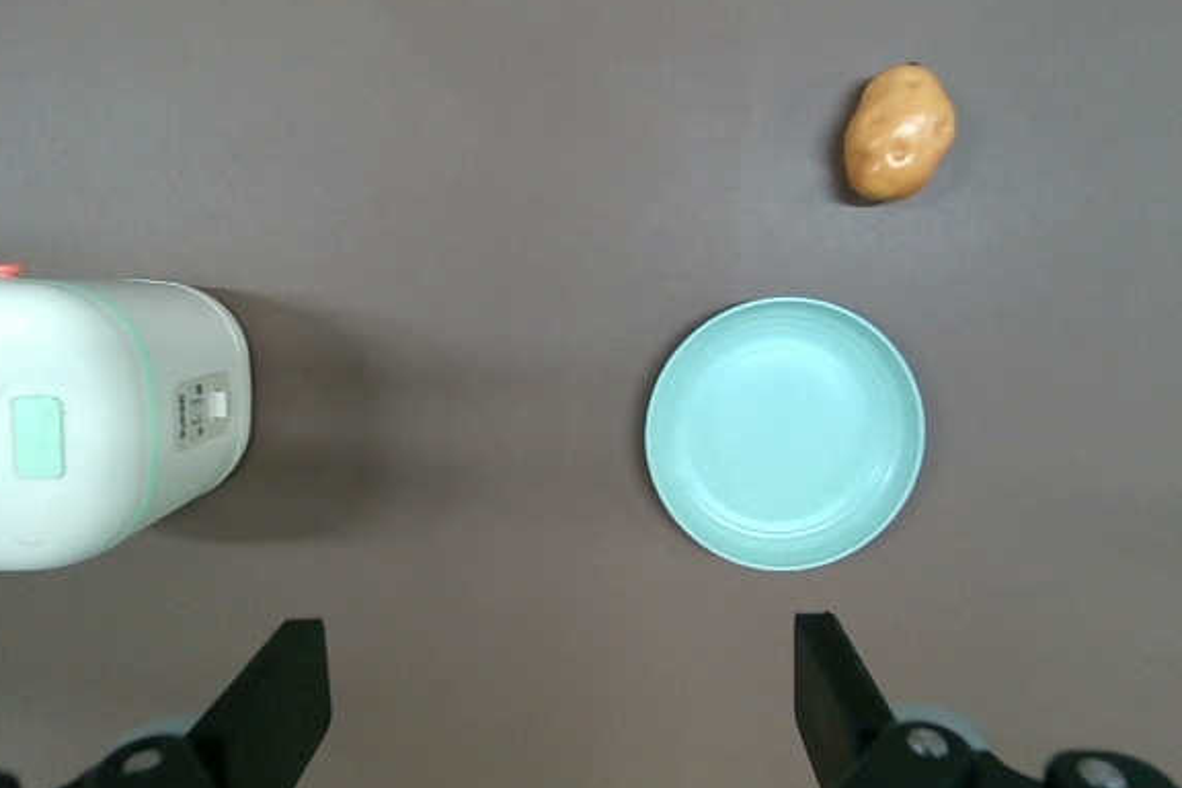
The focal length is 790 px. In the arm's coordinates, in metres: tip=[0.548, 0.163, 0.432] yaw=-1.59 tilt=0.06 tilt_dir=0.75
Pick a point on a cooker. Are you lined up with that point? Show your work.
Cooker: pixel (76, 429)
Going straight down, the gripper lands at: (632, 356)
Offset right in the image ≈ -0.289 m
Offset up in the image ≈ -0.014 m
Image right, in the arm's axes = (cos(yaw), sin(yaw)) = (cos(-1.59), sin(-1.59)) = (-0.019, -1.000)
Image up, in the arm's axes = (-sin(yaw), cos(yaw)) = (1.000, -0.019)
Move = offset right × image right + offset up × image up = -0.289 × (-0.019, -1.000) + (-0.014) × (1.000, -0.019) = (-0.009, 0.289) m
Target = tip + move = (0.548, 0.163) + (-0.009, 0.289) = (0.539, 0.452) m
Length of the move = √((-0.009)² + 0.289²) = 0.289 m
Lined up (within 0.02 m)? 0.289 ≥ 0.02, so no
